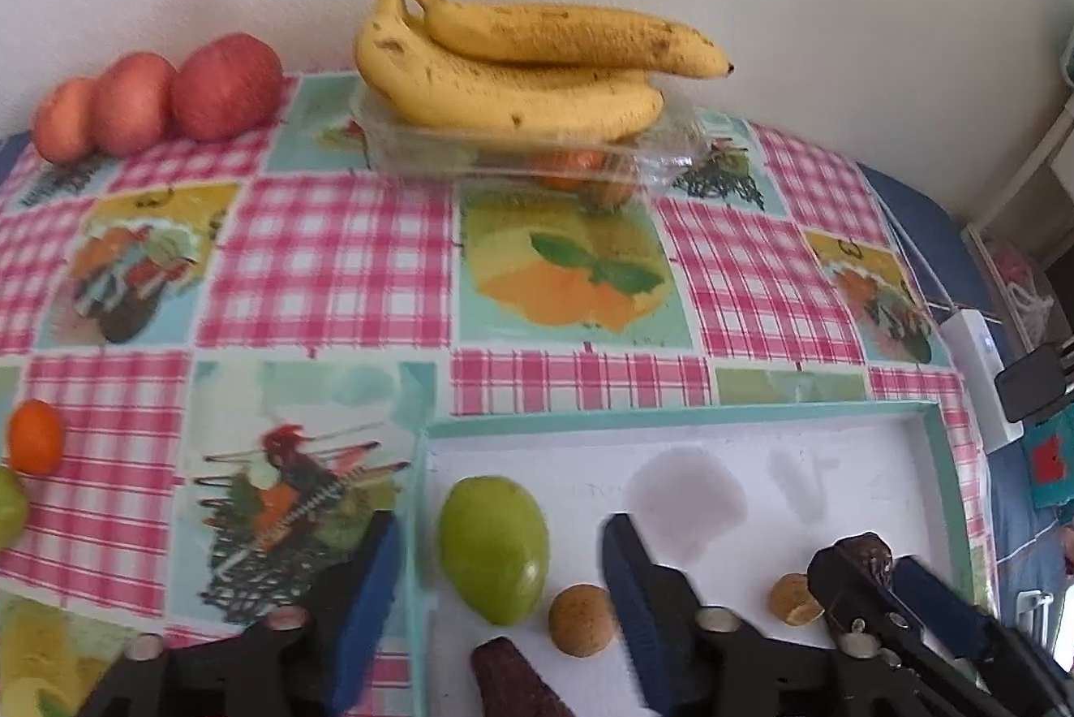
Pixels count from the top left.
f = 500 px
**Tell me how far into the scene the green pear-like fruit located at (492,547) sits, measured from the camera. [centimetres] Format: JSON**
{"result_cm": 15.3}

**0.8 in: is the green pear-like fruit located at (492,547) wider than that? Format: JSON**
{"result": true}

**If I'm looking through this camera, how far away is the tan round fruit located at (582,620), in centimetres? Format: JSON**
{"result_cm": 15.6}

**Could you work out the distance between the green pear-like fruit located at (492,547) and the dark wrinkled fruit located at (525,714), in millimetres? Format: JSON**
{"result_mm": 57}

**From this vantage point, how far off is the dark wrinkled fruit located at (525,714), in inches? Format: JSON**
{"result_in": 5.3}

